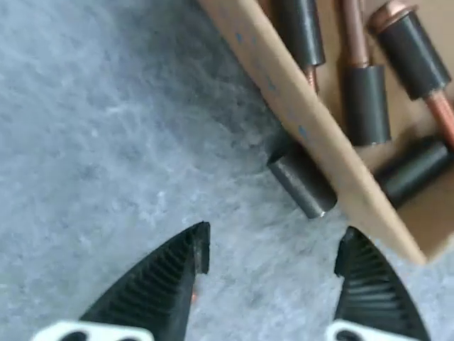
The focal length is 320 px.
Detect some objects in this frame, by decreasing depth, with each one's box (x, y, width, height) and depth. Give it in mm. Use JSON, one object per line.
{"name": "copper rod", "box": [342, 0, 28, 67], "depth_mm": 150}
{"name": "black cylinder", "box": [375, 137, 79, 71], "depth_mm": 148}
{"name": "black cylinder", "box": [343, 65, 48, 81], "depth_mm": 146}
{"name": "black cylinder", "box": [268, 145, 69, 74], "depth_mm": 145}
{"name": "black cylinder", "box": [275, 0, 51, 70], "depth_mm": 139}
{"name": "black cylinder", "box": [377, 11, 74, 89], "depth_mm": 137}
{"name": "cardboard box", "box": [199, 0, 255, 264], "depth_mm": 131}

